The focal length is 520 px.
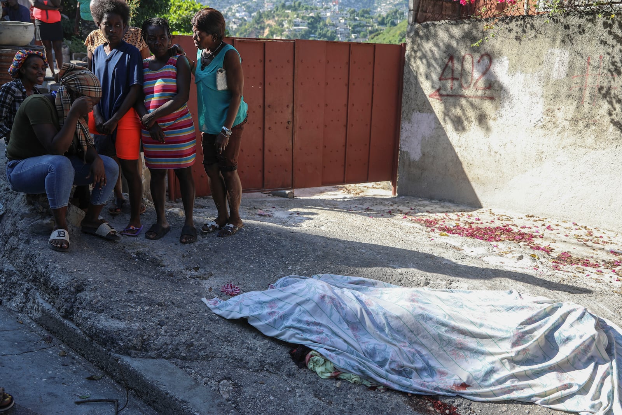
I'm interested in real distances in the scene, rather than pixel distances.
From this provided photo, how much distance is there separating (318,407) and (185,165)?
7.81ft

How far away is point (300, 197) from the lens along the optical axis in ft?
24.5

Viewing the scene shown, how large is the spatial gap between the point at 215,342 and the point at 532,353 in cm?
179

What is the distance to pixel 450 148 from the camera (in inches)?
280

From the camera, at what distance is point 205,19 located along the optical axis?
4082 mm

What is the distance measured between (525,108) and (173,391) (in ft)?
17.7

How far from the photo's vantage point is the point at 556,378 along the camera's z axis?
2771 mm

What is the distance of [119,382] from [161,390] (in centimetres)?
37

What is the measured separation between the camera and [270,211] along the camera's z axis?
6453mm

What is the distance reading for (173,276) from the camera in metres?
3.86

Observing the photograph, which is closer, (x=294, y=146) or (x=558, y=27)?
(x=558, y=27)

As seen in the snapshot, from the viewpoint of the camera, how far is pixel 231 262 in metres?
4.20

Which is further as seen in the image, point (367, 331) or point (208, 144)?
point (208, 144)

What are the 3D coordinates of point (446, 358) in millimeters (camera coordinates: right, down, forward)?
(758, 844, 2924)

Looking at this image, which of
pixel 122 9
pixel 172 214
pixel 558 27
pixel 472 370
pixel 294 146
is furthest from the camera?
pixel 294 146

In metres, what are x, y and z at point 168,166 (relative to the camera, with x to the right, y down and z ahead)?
(-1.16, -0.33, 4.25)

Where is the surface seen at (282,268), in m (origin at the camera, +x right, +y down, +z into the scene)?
(-0.23, 0.48, 4.18)

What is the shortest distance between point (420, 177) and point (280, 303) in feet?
15.2

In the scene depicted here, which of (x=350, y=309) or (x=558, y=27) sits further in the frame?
(x=558, y=27)

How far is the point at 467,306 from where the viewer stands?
10.6ft

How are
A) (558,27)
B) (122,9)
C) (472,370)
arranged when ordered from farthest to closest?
(558,27) → (122,9) → (472,370)

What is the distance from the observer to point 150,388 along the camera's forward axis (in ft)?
8.87

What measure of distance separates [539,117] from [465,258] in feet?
8.01
